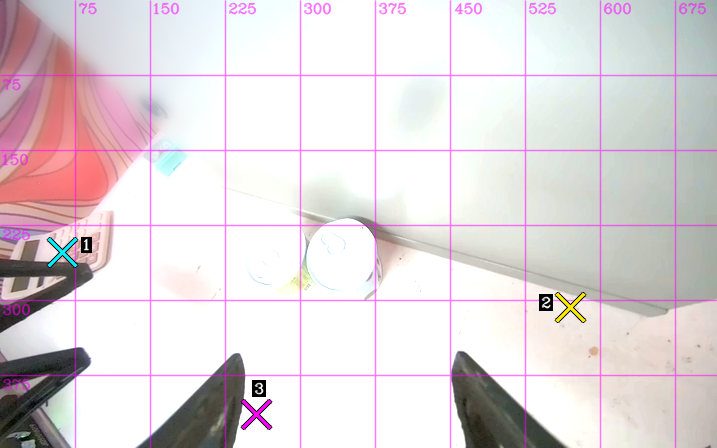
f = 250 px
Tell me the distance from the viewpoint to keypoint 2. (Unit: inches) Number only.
9.6
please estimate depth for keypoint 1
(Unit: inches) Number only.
17.2
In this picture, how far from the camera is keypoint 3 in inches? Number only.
10.7
